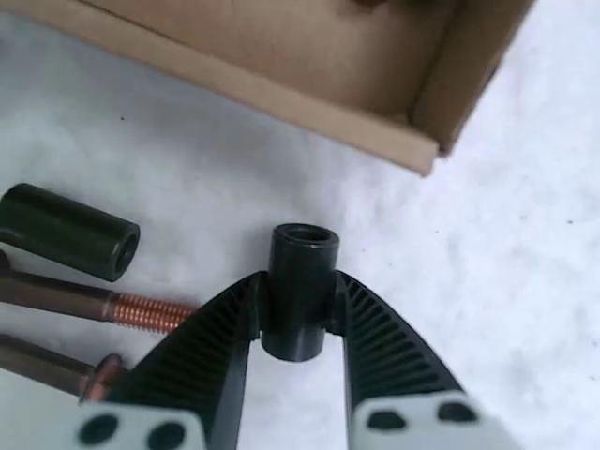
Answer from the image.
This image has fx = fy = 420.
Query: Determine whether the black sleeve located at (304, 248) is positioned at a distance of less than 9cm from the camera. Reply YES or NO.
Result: NO
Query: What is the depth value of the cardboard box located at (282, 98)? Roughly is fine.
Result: Roughly 7cm
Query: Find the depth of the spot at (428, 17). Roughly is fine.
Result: Roughly 11cm
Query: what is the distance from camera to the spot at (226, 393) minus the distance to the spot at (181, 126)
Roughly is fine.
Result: Roughly -3cm
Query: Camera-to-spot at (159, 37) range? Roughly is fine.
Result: Roughly 7cm
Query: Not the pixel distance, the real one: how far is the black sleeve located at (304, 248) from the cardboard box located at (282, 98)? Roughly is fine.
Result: Roughly 5cm
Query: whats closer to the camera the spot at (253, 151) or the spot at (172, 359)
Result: The spot at (172, 359)
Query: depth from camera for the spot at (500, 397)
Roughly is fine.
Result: Roughly 14cm
